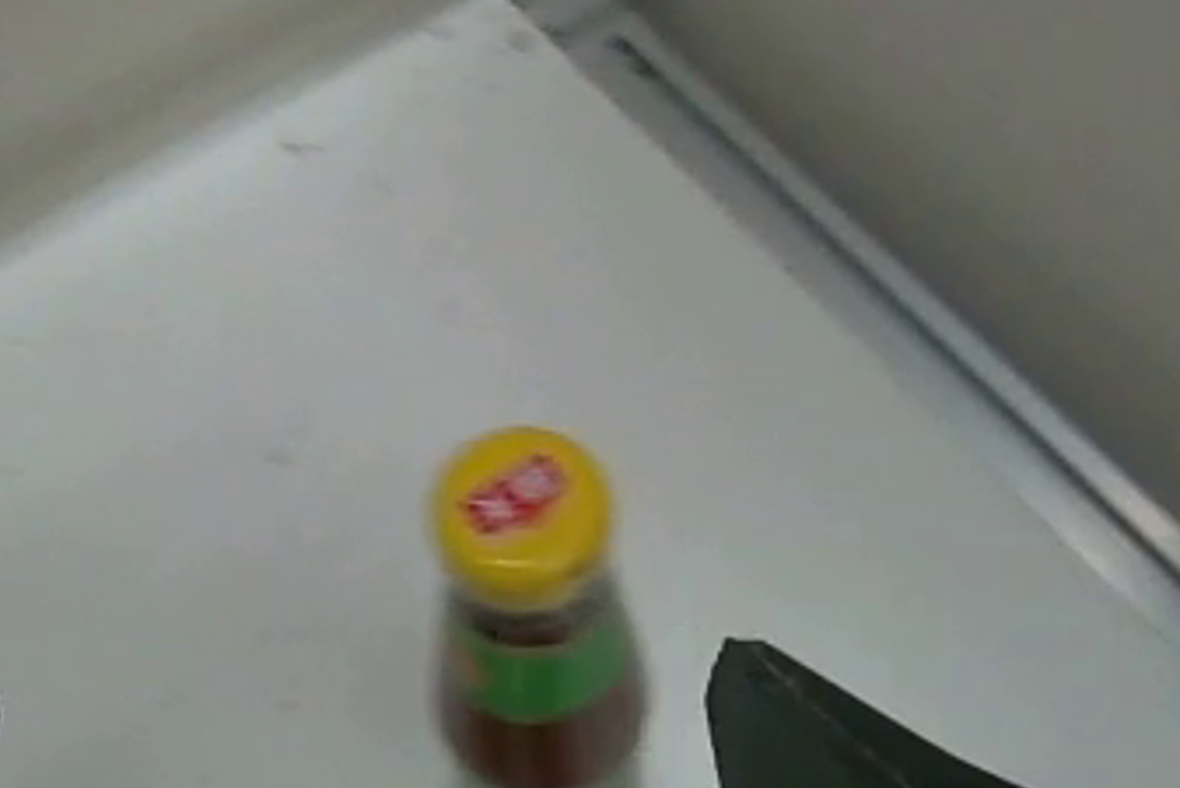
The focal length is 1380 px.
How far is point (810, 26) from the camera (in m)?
0.511
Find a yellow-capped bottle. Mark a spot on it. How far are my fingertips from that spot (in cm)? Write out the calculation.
Where the fingertips would meet: at (345, 681), depth ≈ 14.9 cm
Yellow-capped bottle: at (544, 702), depth ≈ 28.5 cm
Ahead = object depth − fingertip depth = 28.5 − 14.9 = 13.6 cm
Right of the fingertips ≈ 3.6 cm
Down from the fingertips ≈ 2.2 cm
Total distance = √(ahead² + right² + down²) = √(13.6² + 3.6² + 2.2²) = 14.2 cm
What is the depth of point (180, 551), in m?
0.468
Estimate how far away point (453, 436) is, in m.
0.475
